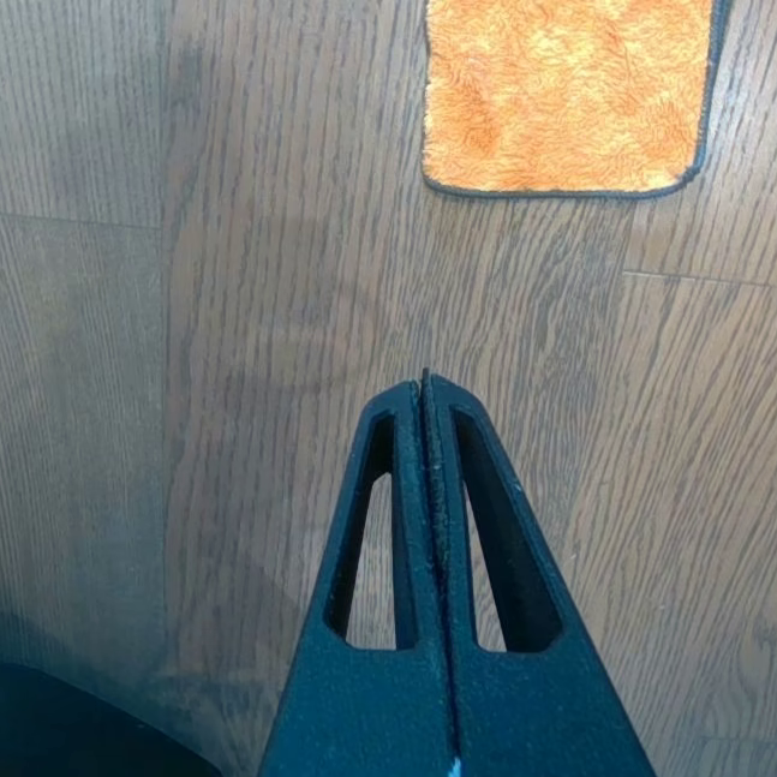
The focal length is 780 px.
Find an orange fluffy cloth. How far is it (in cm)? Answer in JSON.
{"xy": [572, 79], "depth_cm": 37.8}
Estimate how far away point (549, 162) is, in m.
0.39
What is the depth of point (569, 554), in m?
0.48
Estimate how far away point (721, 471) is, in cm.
45.6
